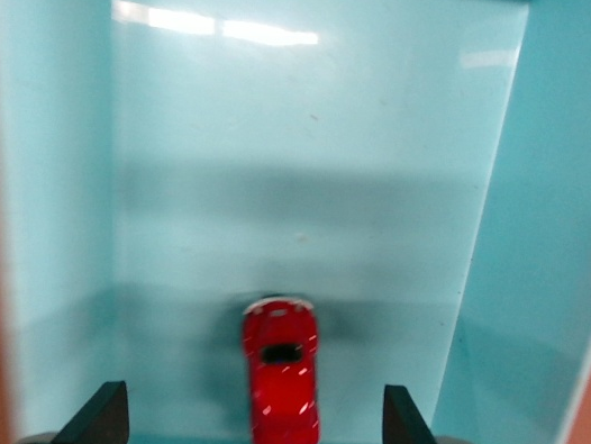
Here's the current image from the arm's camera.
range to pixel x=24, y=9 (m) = 0.161
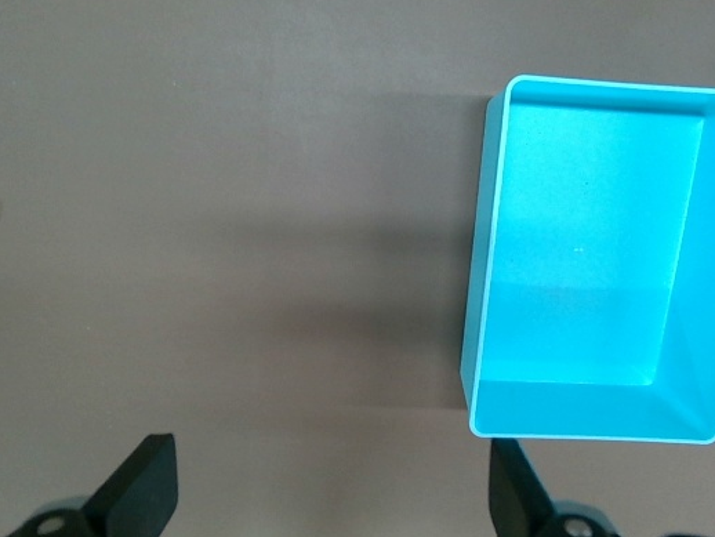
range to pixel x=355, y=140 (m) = 0.518
